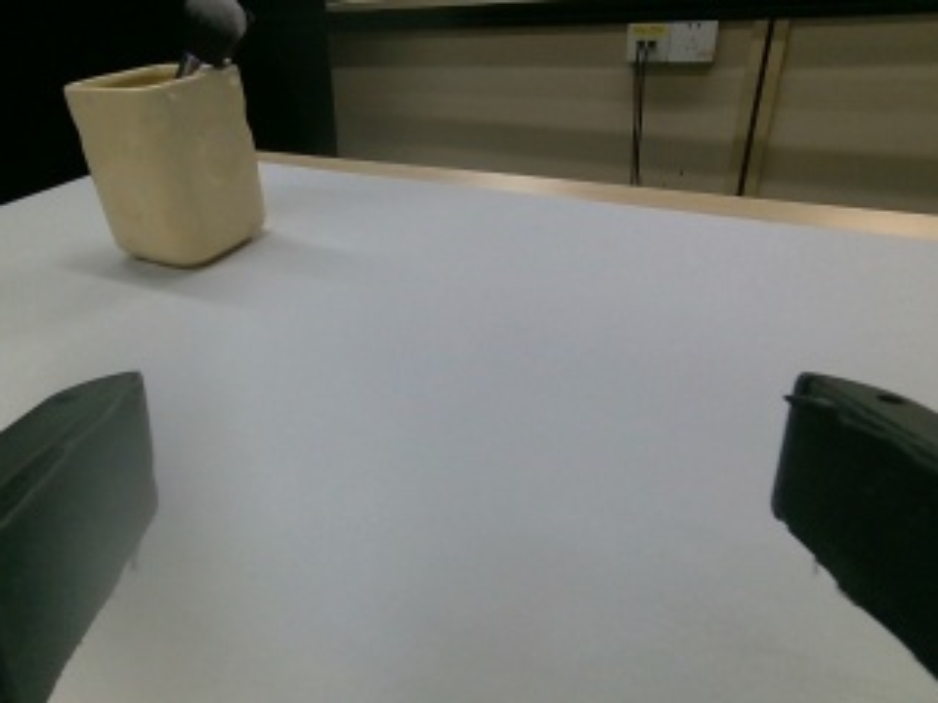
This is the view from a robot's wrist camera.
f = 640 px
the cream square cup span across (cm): 10.0
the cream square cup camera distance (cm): 35.5
